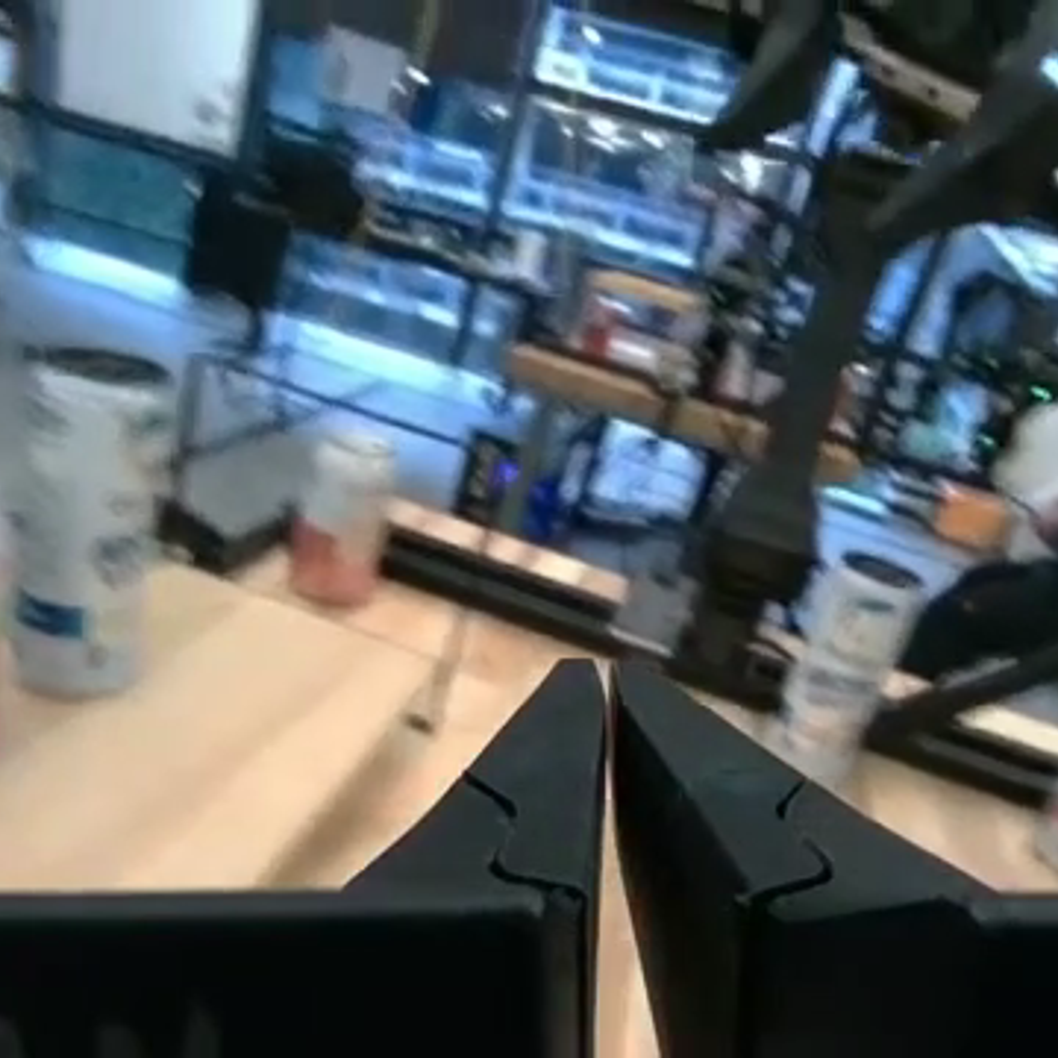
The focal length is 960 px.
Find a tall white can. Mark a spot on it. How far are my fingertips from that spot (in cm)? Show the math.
Where the fingertips would meet: pixel (602, 705), depth ≈ 11.0 cm
Tall white can: pixel (104, 401), depth ≈ 40.1 cm
Forward = object depth − fingertip depth = 40.1 − 11.0 = 29.1 cm
Right of the fingertips ≈ -18.3 cm
Down from the fingertips ≈ -7.7 cm
Total distance = √(forward² + right² + down²) = √(29.1² + (-18.3)² + (-7.7)²) = 35.2 cm
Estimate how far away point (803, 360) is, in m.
0.690
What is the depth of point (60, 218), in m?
4.939
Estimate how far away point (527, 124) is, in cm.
426.9
